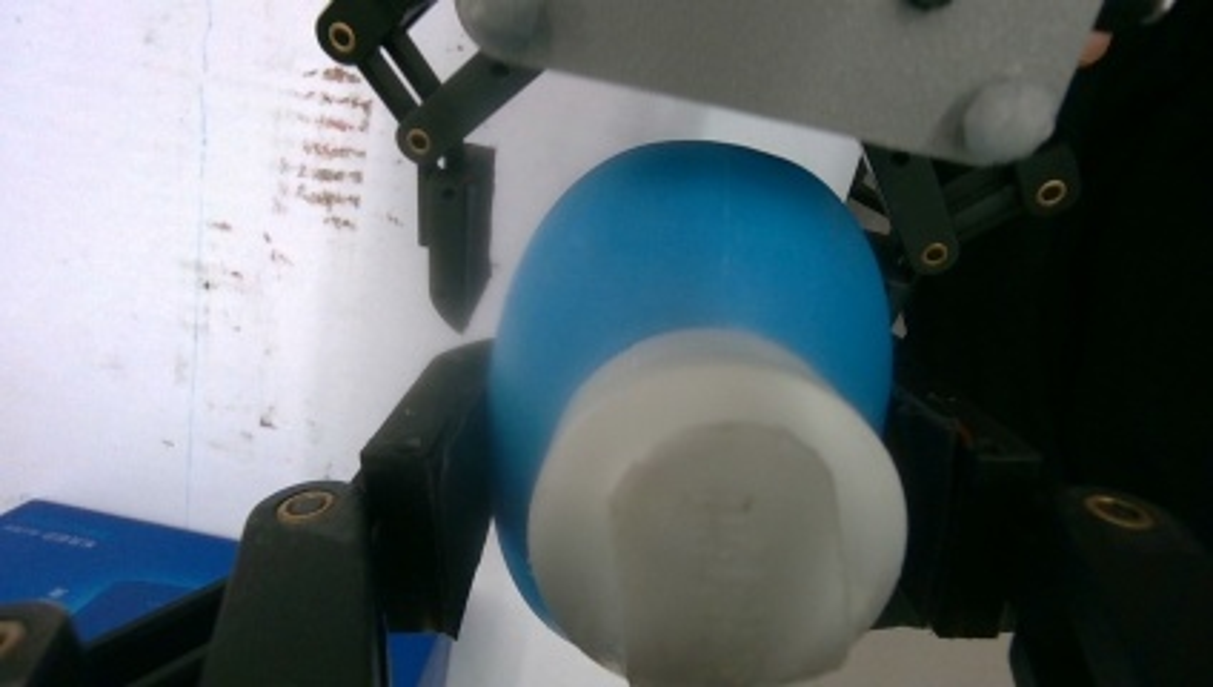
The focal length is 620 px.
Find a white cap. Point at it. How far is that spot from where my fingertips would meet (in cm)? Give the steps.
Where the fingertips would meet: pixel (659, 384), depth ≈ 11.4 cm
White cap: pixel (719, 508), depth ≈ 5.0 cm
Ahead = object depth − fingertip depth = 5.0 − 11.4 = -6.4 cm
Right of the fingertips ≈ 0.0 cm
Down from the fingertips ≈ 0.6 cm
Total distance = √(ahead² + right² + down²) = √((-6.4)² + 0.0² + 0.6²) = 6.4 cm
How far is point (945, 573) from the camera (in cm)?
7.4
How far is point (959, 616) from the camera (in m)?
0.075
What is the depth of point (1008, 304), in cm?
37.4
